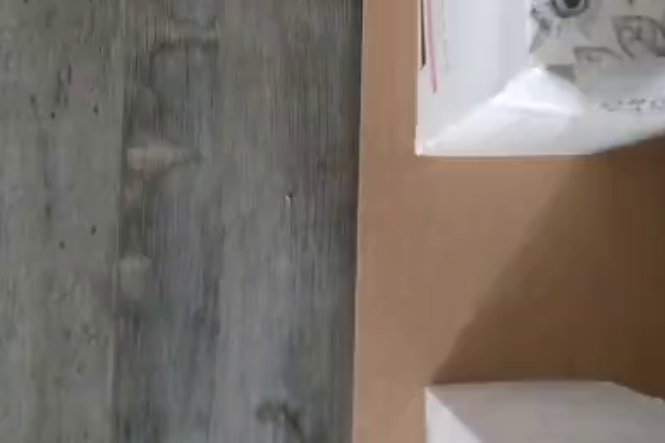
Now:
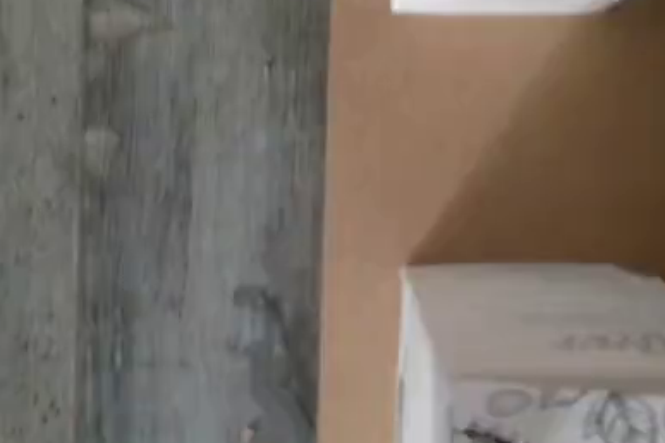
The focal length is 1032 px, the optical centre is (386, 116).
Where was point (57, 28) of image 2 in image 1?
[97, 163]
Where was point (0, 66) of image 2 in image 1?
[44, 198]
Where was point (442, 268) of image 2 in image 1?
[466, 388]
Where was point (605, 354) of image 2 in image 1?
out of view
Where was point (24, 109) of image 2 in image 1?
[65, 238]
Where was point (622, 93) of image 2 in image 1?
[618, 226]
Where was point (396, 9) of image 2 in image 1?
[419, 153]
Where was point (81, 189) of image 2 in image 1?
[117, 313]
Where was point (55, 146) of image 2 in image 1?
[94, 273]
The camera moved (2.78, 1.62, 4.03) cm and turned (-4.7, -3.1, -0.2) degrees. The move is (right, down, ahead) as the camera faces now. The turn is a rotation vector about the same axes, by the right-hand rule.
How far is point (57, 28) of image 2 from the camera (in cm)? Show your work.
Match in image 1: (97, 163)
Lens distortion: small
Without the rotation = (97, 163) rotated by (4.7, 3.1, 0.2) degrees = (156, 77)
Shift in x = 156 - 57 = 99 px
Pixels from centre = 156 - 386 = -230 px
Depth = (focal length * move right - pixels from centre * move ahead) / shift = (1032 * 2.78 - (-230) * 4.03) / 99 = (2868.96 - (-926.9)) / 99 = 3795.86 / 99 = 38.3 cm
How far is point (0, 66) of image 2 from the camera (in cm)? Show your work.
Match in image 1: (44, 198)
Lens distortion: small
Without the rotation = (44, 198) rotated by (4.7, 3.1, 0.2) degrees = (106, 111)
Shift in x = 106 - 0 = 106 px
Pixels from centre = 106 - 386 = -280 px
Depth = (focal length * move right - pixels from centre * move ahead) / shift = (1032 * 2.78 - (-280) * 4.03) / 106 = (2868.96 - (-1128.4)) / 106 = 3997.36 / 106 = 37.7 cm
